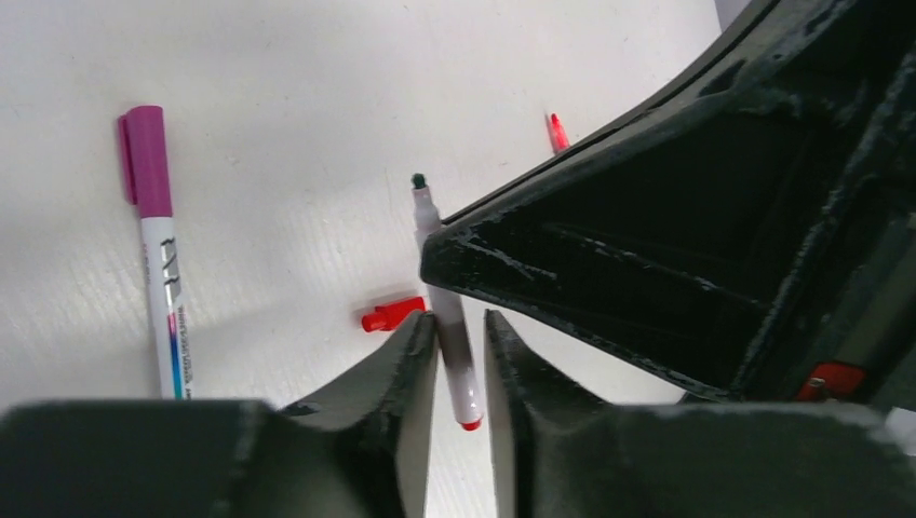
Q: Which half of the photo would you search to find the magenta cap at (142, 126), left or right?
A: left
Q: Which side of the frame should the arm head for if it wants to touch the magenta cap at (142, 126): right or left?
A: left
